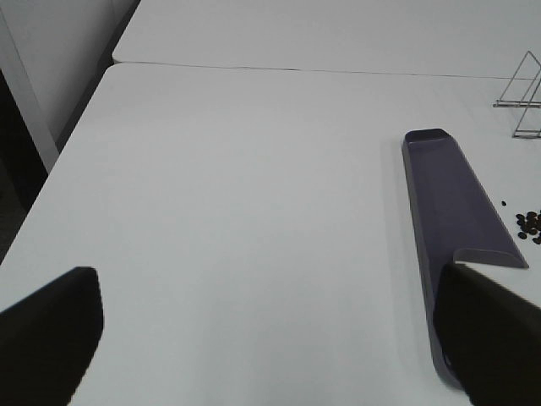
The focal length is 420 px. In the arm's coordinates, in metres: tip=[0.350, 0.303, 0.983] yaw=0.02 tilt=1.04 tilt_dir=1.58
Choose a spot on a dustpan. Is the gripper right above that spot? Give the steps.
Dustpan: pixel (448, 204)
Where the gripper would land: below the picture
Error right in the picture ≈ 0.215 m
Error up in the picture ≈ 0.228 m
Picture right, in the arm's axes = (cos(yaw), sin(yaw)) = (cos(0.02), sin(0.02)) = (1.000, 0.020)
Picture up, in the arm's axes = (-sin(yaw), cos(yaw)) = (-0.020, 1.000)
Move = error right × picture right + error up × picture up = 0.215 × (1.000, 0.020) + 0.228 × (-0.020, 1.000) = (0.210, 0.232) m
Target = tip + move = (0.350, 0.303) + (0.210, 0.232) = (0.560, 0.535) m
Length of the move = √(0.210² + 0.232²) = 0.313 m
Lined up (within 0.02 m)? 0.313 ≥ 0.02, so no
